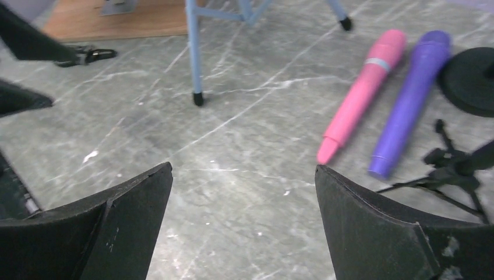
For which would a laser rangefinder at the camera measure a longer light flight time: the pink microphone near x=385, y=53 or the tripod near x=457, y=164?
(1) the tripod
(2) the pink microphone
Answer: (2)
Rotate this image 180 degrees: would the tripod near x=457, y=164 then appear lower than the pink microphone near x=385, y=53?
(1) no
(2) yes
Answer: (1)
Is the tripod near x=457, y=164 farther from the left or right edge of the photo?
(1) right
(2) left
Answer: (2)
